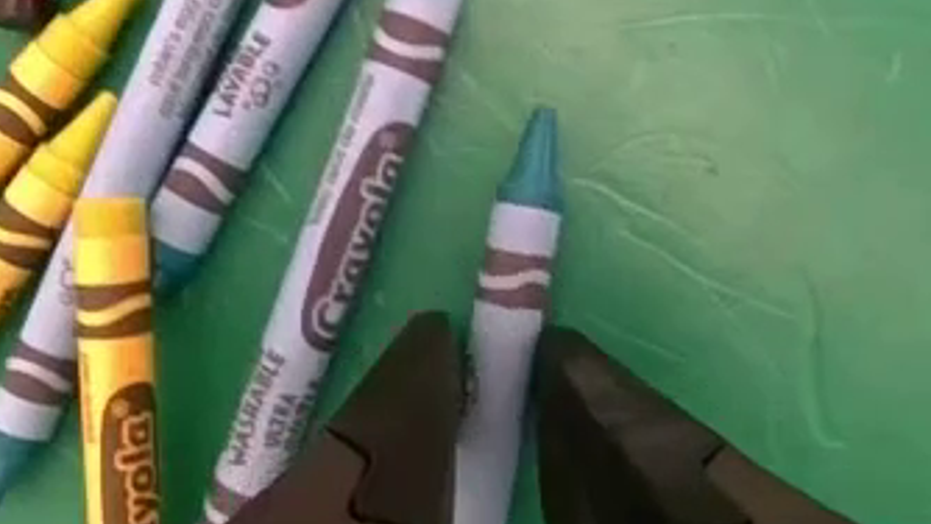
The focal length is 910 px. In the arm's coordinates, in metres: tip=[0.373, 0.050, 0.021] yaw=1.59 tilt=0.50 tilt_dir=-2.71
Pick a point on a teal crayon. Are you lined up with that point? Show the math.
Teal crayon: at (508, 310)
Spot straight below the gripper: (498, 366)
Offset right in the picture ≈ 0.002 m
Offset up in the picture ≈ 0.006 m
Picture right, in the arm's axes = (cos(yaw), sin(yaw)) = (cos(1.59), sin(1.59)) = (-0.019, 1.000)
Picture up, in the arm's axes = (-sin(yaw), cos(yaw)) = (-1.000, -0.019)
Move = offset right · picture right + offset up · picture up = 0.002 · (-0.019, 1.000) + 0.006 · (-1.000, -0.019) = (-0.006, 0.002) m
Target = tip + move = (0.373, 0.050) + (-0.006, 0.002) = (0.367, 0.052) m
Distance to move = √((-0.006)² + 0.002²) = 0.006 m
Lined up (within 0.02 m)? 0.006 < 0.02, so yes
